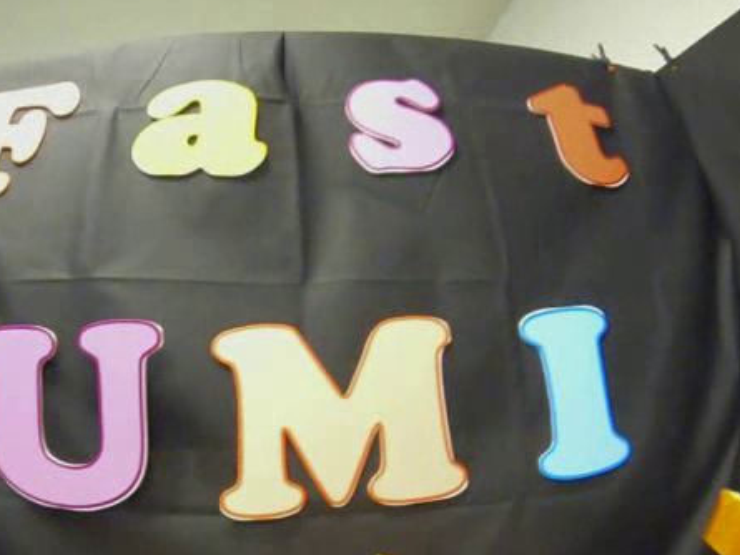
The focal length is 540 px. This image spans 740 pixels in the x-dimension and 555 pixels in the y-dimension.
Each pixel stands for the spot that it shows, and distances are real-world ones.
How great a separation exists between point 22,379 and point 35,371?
0.085 ft

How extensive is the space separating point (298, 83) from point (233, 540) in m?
0.814

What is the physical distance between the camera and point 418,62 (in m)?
0.908

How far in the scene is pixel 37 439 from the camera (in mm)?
589

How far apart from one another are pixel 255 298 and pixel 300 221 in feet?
0.473

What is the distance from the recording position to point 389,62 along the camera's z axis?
0.900m

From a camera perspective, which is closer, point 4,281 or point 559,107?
point 4,281

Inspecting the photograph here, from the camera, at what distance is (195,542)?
1.921ft

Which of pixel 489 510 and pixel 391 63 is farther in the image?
pixel 391 63

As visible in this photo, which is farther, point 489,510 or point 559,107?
point 559,107

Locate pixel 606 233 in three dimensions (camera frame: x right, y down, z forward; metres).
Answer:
(0.392, -0.089, 0.814)

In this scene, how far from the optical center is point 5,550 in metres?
0.538

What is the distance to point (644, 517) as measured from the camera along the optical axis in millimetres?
670

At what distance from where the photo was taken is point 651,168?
0.862 metres

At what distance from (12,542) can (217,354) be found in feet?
1.481

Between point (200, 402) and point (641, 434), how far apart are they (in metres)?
0.642

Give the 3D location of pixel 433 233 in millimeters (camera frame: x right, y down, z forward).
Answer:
(96, -74, 788)

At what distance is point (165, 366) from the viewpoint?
2.159 ft

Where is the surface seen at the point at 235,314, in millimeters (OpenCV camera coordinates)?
(-180, 57, 697)

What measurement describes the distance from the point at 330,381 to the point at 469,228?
33.4 centimetres

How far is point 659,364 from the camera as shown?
702mm
